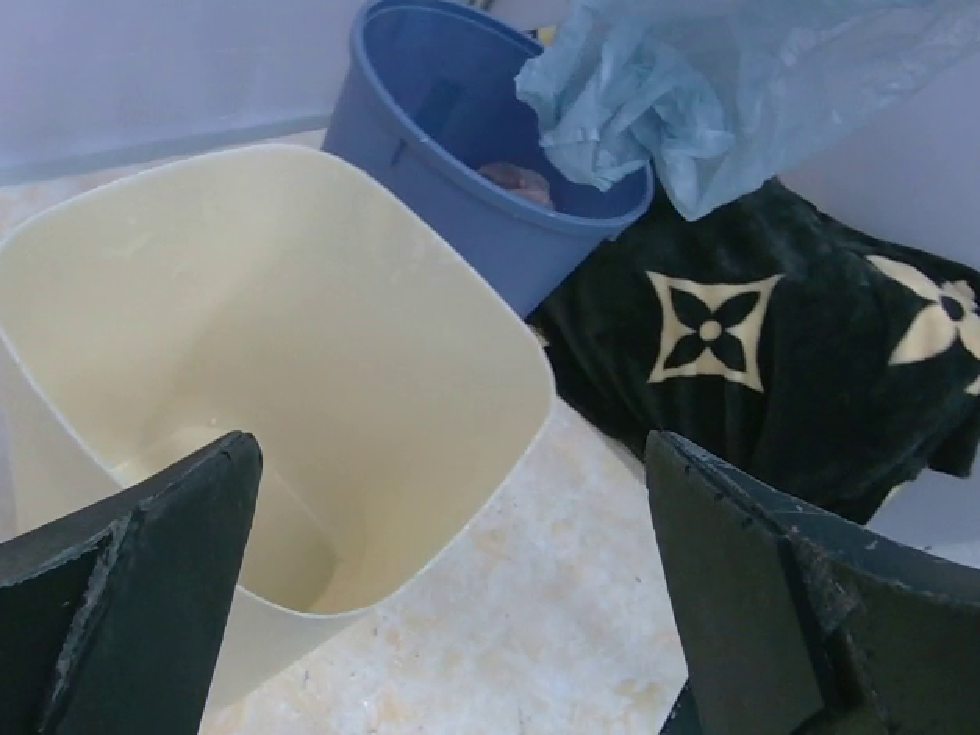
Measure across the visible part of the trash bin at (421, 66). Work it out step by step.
Physical size ≈ 21.0 cm
Edges: (353, 30), (601, 240)
Size in the image = √((601 - 353)² + (240 - 30)²) = 325 px
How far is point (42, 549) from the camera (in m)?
0.084
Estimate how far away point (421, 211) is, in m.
0.433
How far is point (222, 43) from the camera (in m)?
0.672
